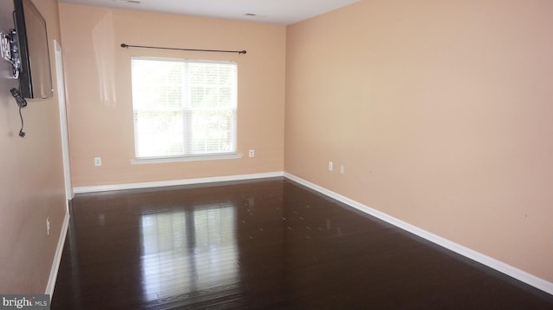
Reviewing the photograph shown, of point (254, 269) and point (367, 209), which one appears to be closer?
point (254, 269)

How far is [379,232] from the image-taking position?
366 cm

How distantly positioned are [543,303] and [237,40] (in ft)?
15.7

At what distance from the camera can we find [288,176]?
6.06 meters

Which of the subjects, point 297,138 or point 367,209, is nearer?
point 367,209

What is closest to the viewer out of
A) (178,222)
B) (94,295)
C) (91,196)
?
(94,295)

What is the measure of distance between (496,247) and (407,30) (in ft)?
7.02

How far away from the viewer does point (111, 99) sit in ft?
16.3

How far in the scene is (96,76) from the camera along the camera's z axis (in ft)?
15.9

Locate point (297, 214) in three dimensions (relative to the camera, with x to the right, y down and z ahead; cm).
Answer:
(25, 68, 421)

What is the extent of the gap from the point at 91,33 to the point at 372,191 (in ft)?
13.4

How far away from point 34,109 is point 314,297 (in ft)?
7.31

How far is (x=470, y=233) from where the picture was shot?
3080mm

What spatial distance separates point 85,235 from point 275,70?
371 cm

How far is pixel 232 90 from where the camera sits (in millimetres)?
5677

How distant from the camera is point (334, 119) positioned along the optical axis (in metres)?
4.83

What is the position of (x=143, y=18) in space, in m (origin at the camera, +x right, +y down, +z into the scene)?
(-1.82, -1.87, 4.98)

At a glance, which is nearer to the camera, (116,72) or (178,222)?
(178,222)

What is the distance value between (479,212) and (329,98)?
2.45 metres

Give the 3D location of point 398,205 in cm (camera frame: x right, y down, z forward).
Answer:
(129, 53, 383)

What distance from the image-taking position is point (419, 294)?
2.48m

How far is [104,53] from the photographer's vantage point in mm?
4853

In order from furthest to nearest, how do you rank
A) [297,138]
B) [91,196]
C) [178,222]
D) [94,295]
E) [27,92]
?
[297,138] > [91,196] > [178,222] > [94,295] > [27,92]
